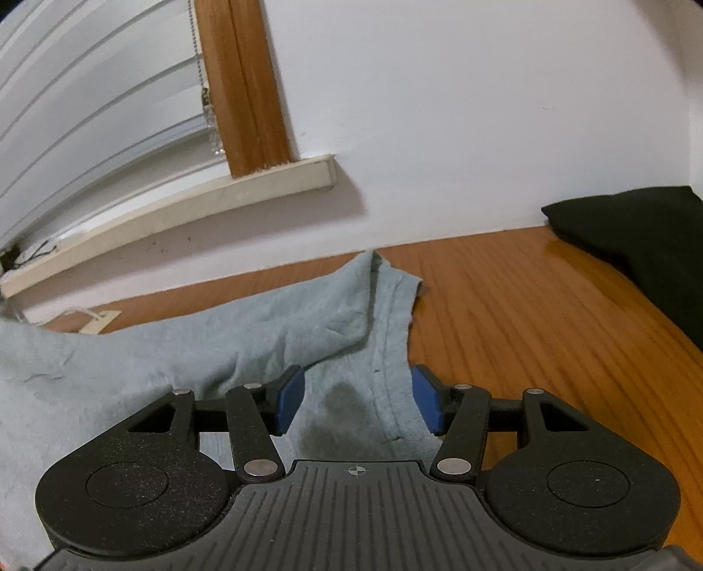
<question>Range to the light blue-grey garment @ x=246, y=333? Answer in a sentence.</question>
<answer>That's 24.3 centimetres.</answer>
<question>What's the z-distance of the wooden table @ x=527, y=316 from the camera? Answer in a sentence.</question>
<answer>I'd estimate 21.6 centimetres.</answer>
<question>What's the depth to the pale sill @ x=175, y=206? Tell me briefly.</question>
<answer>Roughly 30.5 centimetres from the viewpoint.</answer>
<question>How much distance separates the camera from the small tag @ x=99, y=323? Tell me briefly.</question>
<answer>35.8 centimetres from the camera.</answer>
